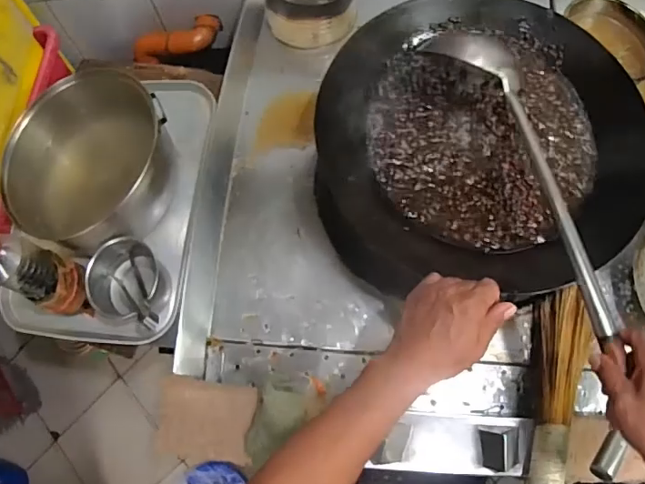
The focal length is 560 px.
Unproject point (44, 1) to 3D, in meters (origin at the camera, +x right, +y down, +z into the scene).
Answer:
(-0.701, -0.612, 1.175)

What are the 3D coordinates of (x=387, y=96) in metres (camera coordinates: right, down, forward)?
(0.084, -0.200, 0.746)

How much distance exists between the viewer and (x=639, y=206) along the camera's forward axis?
591 mm

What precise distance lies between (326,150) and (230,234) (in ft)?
0.716

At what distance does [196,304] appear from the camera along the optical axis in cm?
79.3

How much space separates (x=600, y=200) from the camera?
63.3cm

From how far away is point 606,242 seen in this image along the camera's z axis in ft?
1.907

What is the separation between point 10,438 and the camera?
1.413 metres

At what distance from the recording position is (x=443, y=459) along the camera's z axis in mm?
668

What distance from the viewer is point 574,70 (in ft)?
2.360

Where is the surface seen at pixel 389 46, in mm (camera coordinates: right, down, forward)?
(85, -276, 747)

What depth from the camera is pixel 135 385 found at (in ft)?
4.824

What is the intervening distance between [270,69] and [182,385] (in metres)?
0.523

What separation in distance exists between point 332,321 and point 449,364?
30.9cm

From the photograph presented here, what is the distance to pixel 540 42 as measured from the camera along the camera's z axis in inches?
28.84
